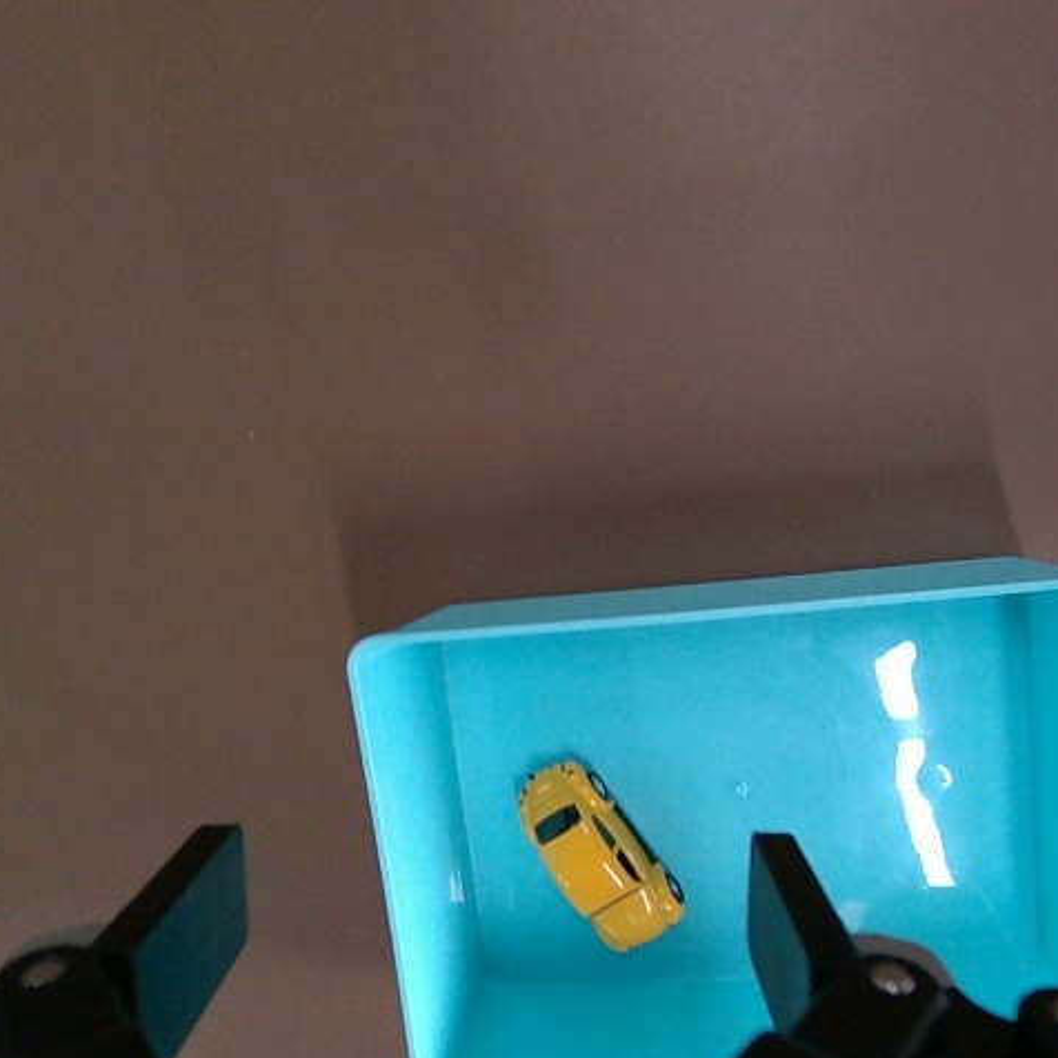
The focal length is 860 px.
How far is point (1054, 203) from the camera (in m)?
0.390
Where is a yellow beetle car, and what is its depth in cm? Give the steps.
Location: (601, 859)
Edge pixels: (534, 776), (657, 937)
Apparent size = √((657 - 534)² + (937 - 776)²) = 203 px
True size ≈ 10.4 cm
Depth = focal length · true size / apparent size = 860 · 10.4 / 203 = 44.1 cm
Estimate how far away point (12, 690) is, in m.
0.497
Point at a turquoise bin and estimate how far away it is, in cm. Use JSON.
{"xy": [427, 892], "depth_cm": 41.7}
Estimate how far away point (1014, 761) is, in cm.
43.2
